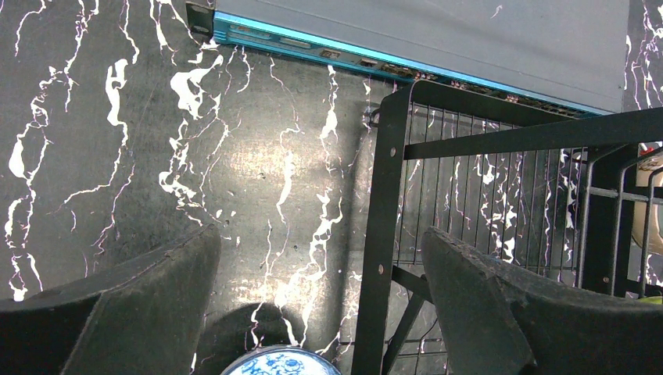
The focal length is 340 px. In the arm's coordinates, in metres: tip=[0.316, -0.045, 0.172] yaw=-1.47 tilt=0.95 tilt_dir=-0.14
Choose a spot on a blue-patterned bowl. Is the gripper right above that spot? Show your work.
Blue-patterned bowl: pixel (279, 359)
Spot straight below the gripper: (265, 215)
Offset right in the image ≈ 0.010 m
Offset up in the image ≈ -0.122 m
Image right, in the arm's axes = (cos(yaw), sin(yaw)) = (cos(-1.47), sin(-1.47)) = (0.101, -0.995)
Image up, in the arm's axes = (-sin(yaw), cos(yaw)) = (0.995, 0.101)
Move = offset right × image right + offset up × image up = 0.010 × (0.101, -0.995) + (-0.122) × (0.995, 0.101) = (-0.120, -0.022) m
New position = tip + move = (0.316, -0.045) + (-0.120, -0.022) = (0.196, -0.067) m
Distance to move = √((-0.120)² + (-0.022)²) = 0.122 m
Lined up (within 0.02 m)? 0.122 ≥ 0.02, so no
